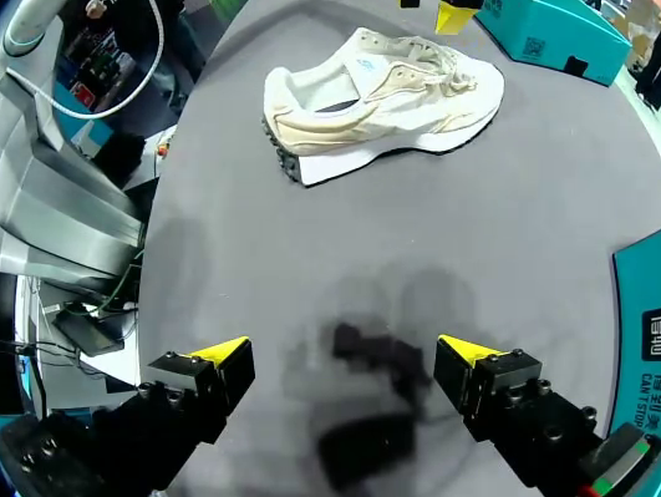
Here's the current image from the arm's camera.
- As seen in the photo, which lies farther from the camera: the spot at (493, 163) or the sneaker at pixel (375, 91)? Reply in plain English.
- The spot at (493, 163) is further away.
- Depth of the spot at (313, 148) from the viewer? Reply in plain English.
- About 252 millimetres from the camera.
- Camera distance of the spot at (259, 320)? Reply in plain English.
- The spot at (259, 320) sits about 252 millimetres away.
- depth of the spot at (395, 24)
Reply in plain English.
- About 361 millimetres from the camera.
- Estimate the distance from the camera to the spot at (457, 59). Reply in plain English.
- It's 205 millimetres away.
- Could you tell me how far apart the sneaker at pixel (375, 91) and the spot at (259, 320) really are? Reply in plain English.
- Estimated: 238 millimetres.
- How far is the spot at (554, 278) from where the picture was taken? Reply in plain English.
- Roughly 199 millimetres from the viewpoint.
